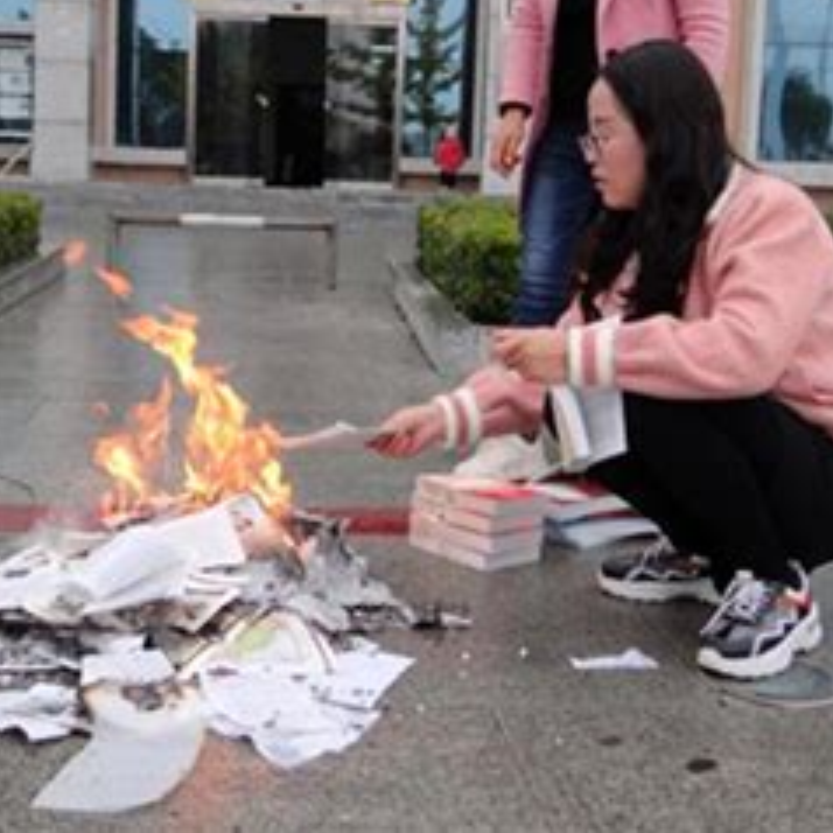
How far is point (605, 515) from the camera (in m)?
4.223
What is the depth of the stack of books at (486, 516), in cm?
398.8
